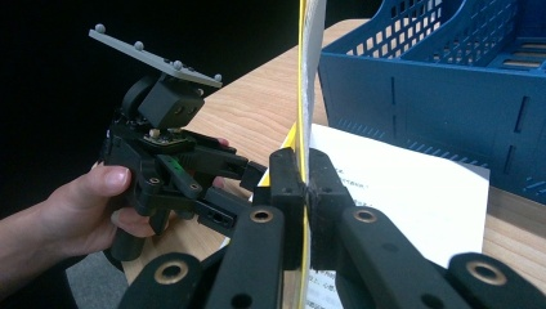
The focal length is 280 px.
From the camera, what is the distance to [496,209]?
191mm

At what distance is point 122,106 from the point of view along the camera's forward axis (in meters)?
0.194

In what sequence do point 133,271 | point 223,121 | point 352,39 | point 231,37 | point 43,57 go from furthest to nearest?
point 231,37, point 43,57, point 223,121, point 352,39, point 133,271

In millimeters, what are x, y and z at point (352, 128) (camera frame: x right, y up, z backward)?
(82, 27, -288)

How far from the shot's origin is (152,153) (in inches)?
7.43

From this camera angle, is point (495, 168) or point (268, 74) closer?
point (495, 168)

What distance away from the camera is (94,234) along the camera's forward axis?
0.727ft

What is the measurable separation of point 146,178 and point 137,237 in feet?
0.306

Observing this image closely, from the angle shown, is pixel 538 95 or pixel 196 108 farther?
pixel 196 108

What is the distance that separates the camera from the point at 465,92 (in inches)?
7.05

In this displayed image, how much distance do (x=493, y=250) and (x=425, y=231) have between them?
1.59 inches

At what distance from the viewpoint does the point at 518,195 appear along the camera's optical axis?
7.60 inches

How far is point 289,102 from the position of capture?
400mm

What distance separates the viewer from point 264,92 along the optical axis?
45.6cm

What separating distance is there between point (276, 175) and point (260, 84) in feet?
1.366

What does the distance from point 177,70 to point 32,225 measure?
6.32 inches

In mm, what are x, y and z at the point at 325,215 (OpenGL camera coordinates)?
(15, -17, -79)

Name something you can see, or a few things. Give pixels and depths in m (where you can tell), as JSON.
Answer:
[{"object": "white sheet", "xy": [398, 193]}, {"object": "file rack", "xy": [417, 97], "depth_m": 0.208}]
